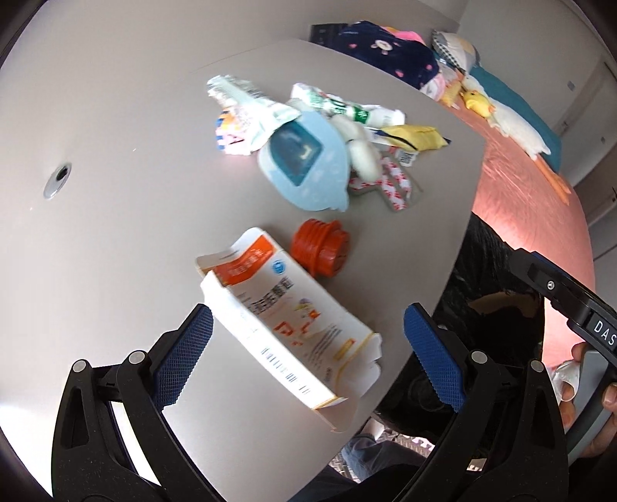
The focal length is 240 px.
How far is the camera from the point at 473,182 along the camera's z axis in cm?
27.4

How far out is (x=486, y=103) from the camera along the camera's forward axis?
37.02 inches

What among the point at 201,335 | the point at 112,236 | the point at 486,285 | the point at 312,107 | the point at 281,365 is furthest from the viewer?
the point at 486,285

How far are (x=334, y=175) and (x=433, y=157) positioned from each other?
0.19m

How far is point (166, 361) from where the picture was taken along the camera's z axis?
0.06 meters

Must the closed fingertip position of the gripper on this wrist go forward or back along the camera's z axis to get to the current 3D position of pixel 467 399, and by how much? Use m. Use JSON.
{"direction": "back", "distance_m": 0.086}

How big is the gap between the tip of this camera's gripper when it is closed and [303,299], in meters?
0.03

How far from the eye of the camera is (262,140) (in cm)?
17.6

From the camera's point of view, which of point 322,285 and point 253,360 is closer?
point 253,360

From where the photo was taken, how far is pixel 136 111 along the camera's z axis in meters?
0.25

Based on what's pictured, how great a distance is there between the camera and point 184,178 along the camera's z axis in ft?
0.68

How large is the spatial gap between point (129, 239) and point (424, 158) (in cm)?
34.7

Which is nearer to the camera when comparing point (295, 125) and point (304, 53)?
point (295, 125)

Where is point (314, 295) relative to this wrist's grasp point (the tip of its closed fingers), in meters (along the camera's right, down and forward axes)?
(0.003, -0.001, 0.031)

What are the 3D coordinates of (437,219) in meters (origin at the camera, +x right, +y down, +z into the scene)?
(0.137, -0.029, 0.232)

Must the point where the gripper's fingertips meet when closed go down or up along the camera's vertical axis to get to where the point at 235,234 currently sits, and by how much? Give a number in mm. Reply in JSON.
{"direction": "up", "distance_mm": 44}

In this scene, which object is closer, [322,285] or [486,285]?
[322,285]

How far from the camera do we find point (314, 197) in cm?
19.3

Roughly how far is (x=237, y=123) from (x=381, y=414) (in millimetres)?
339

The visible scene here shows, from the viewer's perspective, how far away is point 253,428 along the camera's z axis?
0.13 metres

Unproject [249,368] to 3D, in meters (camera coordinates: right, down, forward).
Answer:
(-0.043, 0.088, 0.149)

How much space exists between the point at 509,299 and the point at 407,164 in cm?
44.1

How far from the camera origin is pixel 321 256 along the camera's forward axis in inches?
6.20

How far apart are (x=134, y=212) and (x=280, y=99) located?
23.5cm

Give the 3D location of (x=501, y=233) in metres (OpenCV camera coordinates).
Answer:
(0.745, -0.046, 0.706)

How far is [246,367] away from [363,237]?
0.14m

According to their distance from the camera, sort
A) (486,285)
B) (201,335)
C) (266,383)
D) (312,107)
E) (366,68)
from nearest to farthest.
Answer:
(201,335)
(266,383)
(312,107)
(366,68)
(486,285)
